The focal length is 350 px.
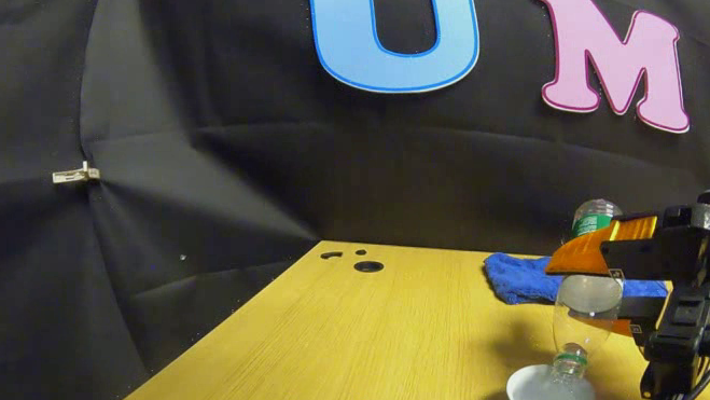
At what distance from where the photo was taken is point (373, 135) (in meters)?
0.647

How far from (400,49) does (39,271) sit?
0.812 metres

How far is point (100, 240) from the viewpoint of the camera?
55.2cm

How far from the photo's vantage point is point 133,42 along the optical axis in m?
0.597

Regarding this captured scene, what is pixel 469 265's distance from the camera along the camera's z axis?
0.638m

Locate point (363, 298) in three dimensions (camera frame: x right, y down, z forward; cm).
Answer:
(1.5, 17.0, 50.9)

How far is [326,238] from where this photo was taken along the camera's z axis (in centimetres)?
75.3

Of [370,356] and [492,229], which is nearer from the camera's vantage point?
[370,356]

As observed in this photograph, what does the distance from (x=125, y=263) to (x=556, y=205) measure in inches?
34.71

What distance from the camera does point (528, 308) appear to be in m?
0.454

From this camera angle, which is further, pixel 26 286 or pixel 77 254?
pixel 77 254

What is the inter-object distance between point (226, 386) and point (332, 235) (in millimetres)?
484

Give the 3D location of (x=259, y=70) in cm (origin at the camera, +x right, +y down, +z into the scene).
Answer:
(-18.5, -30.8, 64.7)

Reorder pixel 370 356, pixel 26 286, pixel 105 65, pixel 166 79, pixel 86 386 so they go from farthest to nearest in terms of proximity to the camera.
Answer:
pixel 166 79 → pixel 105 65 → pixel 86 386 → pixel 26 286 → pixel 370 356

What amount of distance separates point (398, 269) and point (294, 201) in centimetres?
27.3

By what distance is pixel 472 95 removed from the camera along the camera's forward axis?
1.911ft

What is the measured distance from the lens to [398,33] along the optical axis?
572 millimetres

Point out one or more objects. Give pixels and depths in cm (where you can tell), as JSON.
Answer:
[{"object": "bottle", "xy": [583, 312]}, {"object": "blue cloth", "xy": [519, 277], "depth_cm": 51.7}, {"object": "lidless teacup", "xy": [548, 396], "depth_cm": 21.0}, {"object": "wooden table", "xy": [404, 344], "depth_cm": 37.6}]
